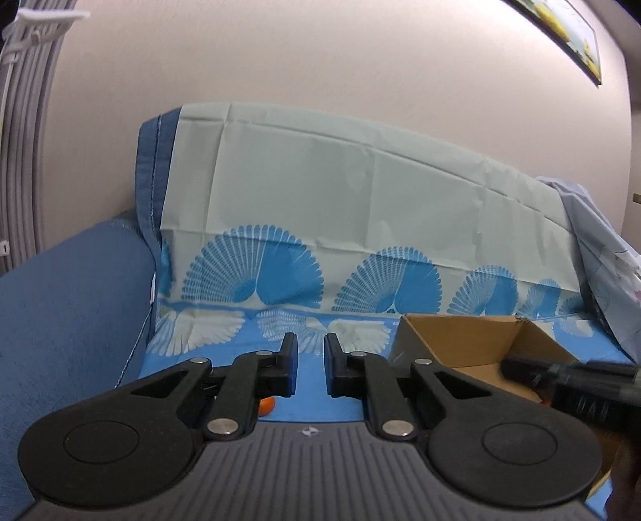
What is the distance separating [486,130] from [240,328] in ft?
3.005

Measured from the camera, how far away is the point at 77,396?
0.200 metres

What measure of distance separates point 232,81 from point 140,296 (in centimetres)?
54.7

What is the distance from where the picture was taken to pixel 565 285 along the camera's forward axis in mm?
783

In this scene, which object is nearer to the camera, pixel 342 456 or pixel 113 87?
pixel 342 456

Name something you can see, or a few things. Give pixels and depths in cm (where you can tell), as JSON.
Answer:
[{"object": "open cardboard box", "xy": [473, 341], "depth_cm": 44.4}, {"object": "blue sofa armrest", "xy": [72, 301], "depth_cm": 24.9}, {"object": "crumpled light sheet", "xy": [601, 249]}, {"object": "small orange fruit", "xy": [267, 406]}]

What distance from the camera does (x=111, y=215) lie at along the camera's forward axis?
0.652 m

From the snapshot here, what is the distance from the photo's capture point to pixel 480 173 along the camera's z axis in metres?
0.652

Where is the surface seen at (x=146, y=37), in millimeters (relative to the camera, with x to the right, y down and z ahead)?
(-436, -607, 515)

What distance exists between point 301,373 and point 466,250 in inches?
19.81

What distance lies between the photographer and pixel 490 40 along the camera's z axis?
671 millimetres

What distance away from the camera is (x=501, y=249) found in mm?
693

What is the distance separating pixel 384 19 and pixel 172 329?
95.2 cm

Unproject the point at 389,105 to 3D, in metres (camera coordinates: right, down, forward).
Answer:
(0.207, -0.435, 0.697)

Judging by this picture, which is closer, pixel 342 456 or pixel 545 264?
pixel 342 456

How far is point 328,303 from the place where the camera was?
60.2cm

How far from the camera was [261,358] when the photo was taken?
0.103 m

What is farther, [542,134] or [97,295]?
[542,134]
